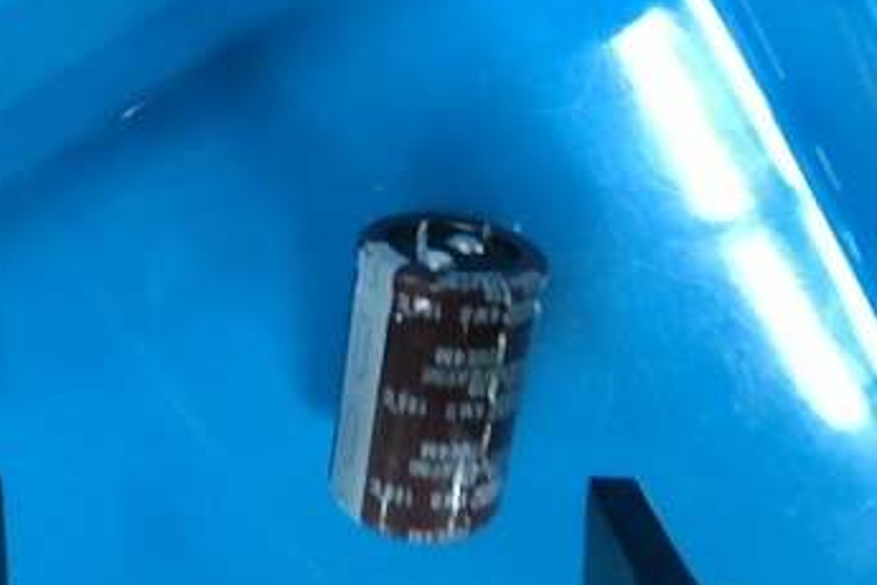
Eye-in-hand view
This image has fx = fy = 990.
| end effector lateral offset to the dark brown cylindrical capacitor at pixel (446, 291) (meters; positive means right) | 0.023 |
